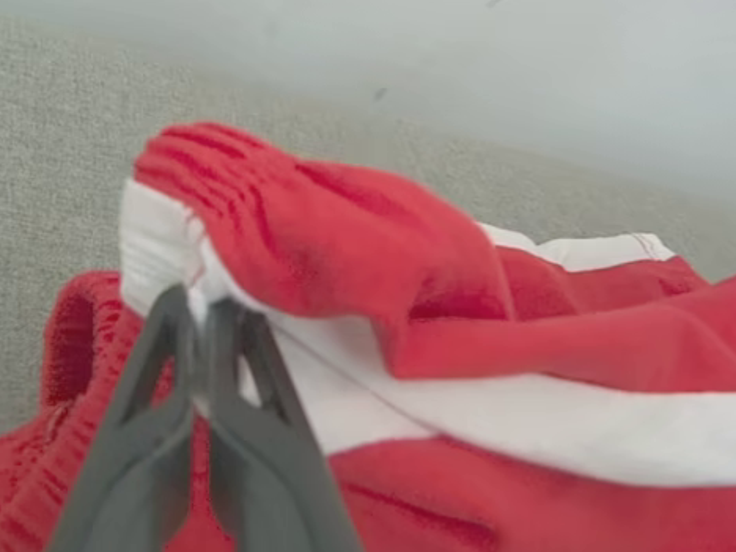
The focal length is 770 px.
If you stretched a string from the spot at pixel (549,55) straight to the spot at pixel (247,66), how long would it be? 7.1 inches
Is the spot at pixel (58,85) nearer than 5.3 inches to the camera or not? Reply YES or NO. NO
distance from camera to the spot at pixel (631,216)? 14.6 inches
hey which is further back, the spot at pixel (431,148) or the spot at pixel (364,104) the spot at pixel (364,104)
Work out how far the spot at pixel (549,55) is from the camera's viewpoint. 19.2 inches
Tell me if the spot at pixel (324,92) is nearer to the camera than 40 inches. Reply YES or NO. YES
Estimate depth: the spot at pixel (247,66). 17.4 inches
